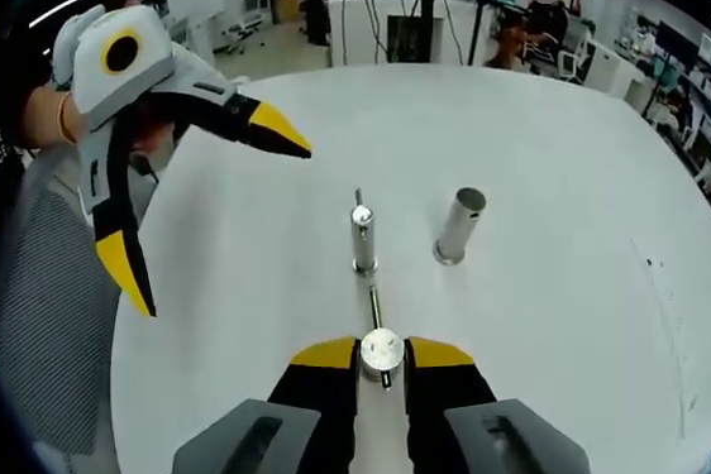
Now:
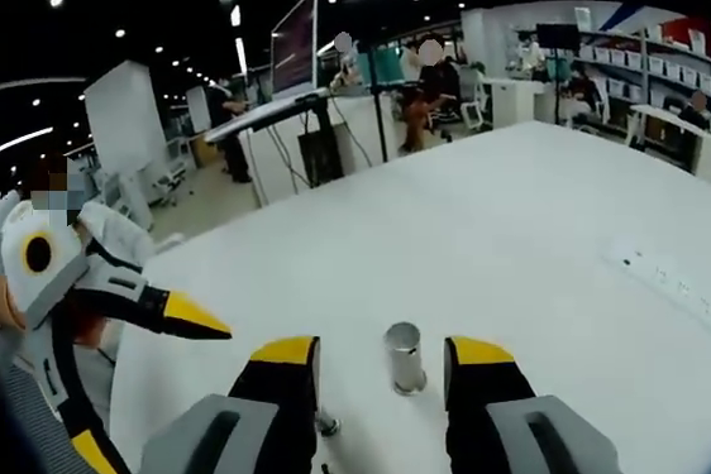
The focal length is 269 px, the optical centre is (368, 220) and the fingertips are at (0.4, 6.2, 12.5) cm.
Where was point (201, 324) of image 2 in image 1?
[285, 136]
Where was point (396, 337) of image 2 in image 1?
[463, 199]
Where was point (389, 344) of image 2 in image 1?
[457, 203]
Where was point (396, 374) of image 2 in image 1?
[442, 239]
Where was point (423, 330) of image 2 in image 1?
[487, 202]
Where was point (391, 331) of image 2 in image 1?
[459, 194]
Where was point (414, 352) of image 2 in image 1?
[475, 216]
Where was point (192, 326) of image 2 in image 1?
[274, 137]
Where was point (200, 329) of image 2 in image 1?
[281, 141]
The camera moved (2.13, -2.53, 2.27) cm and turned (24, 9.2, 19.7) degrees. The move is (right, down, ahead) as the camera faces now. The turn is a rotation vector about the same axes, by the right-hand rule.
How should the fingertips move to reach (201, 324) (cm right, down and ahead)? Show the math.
In image 1: (285, 136)
Lens distortion: too large to triangulate
Estimated depth ≈ 13.3 cm
Right of the camera ≈ -10.3 cm
Down from the camera ≈ 6.4 cm
From the fingertips = (right, down, depth) - fingertips = (-10.3, 6.4, 13.3) - (0.4, 6.2, 12.5) = (-10.7, 0.2, 0.8) cm
If I closed now, would that point be between the fingertips? no
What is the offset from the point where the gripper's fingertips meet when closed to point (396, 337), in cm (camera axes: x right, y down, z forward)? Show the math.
In image 1: (463, 199)
Lens distortion: too large to triangulate
Estimated depth ≈ 13.5 cm
Right of the camera ≈ 1.5 cm
Down from the camera ≈ 6.3 cm
From the fingertips = (right, down, depth) - fingertips = (1.5, 6.3, 13.5) - (0.4, 6.2, 12.5) = (1.1, 0.1, 1.0) cm
If I closed now, would that point be between the fingertips? maybe
